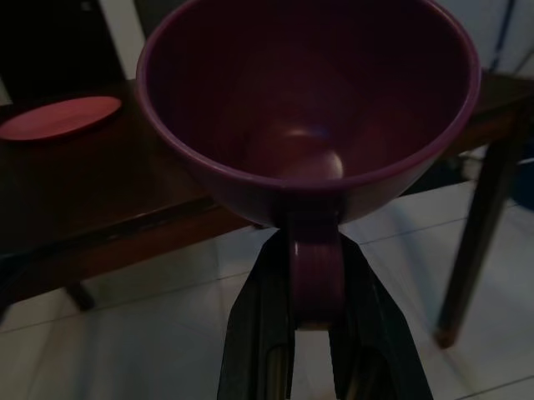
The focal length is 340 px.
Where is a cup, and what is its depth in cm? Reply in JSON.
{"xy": [309, 108], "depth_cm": 15.5}
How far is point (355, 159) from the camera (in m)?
0.14
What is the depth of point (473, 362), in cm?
82.0
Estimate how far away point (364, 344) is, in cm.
6.6
